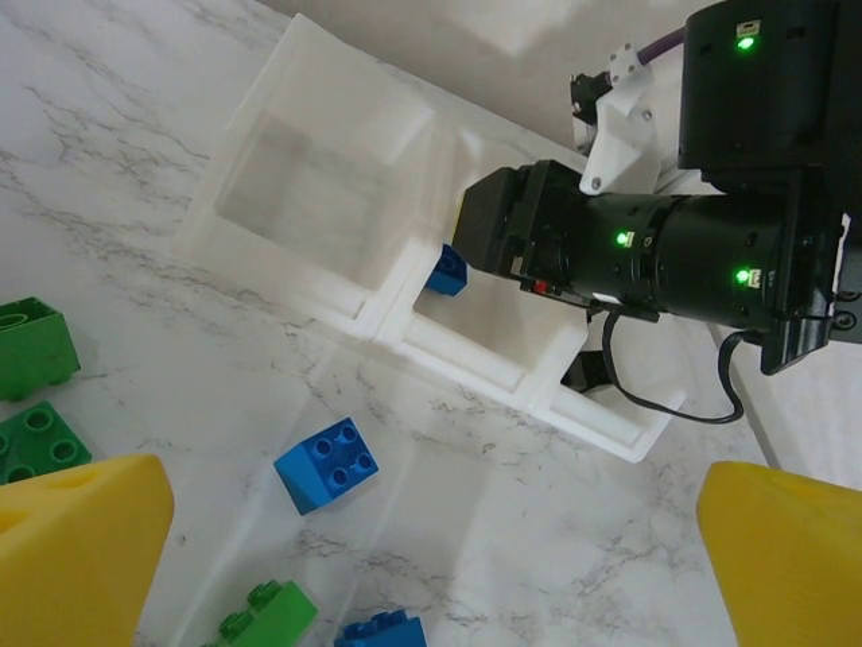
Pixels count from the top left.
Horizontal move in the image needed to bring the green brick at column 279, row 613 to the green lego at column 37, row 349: left.
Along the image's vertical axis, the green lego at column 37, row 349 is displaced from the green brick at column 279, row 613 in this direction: up.
